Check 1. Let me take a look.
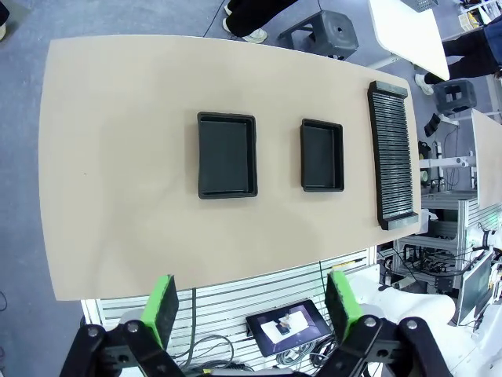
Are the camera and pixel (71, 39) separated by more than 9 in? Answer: yep
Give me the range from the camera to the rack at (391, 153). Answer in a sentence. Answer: The distance from the camera to the rack at (391, 153) is 33.8 in.
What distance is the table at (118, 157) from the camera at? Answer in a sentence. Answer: The photo places the table at (118, 157) at a depth of 21.8 in.
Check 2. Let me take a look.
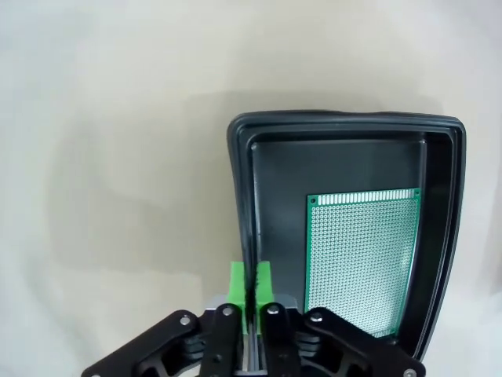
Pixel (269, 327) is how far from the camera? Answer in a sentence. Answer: In this image, the depth of pixel (269, 327) is roughly 3.7 in.
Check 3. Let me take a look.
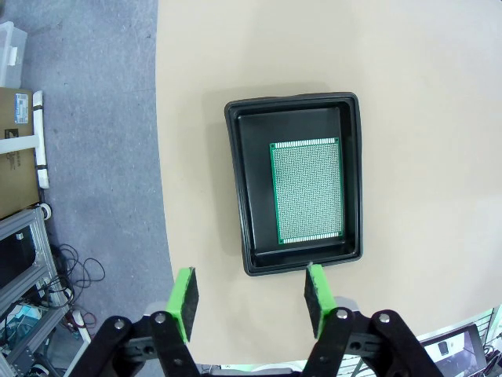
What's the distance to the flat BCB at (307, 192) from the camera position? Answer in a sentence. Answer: The flat BCB at (307, 192) sits 12.6 in from the camera.
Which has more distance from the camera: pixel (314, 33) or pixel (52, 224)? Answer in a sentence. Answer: Comparing how far pixel (52, 224) and pixel (314, 33) are from the camera, the farther is pixel (52, 224).
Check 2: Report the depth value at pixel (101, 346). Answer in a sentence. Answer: The camera is separated from pixel (101, 346) by 6.9 in.
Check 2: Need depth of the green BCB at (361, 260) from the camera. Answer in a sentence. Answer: The scene depth at the green BCB at (361, 260) is 6.9 in.
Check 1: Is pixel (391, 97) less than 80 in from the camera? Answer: yep
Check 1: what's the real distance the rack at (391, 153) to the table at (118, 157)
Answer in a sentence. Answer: The segment joining the rack at (391, 153) and the table at (118, 157) has a length of 31.9 in.
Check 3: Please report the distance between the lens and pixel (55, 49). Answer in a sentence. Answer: The camera's distance to pixel (55, 49) comes out to 39.8 in.
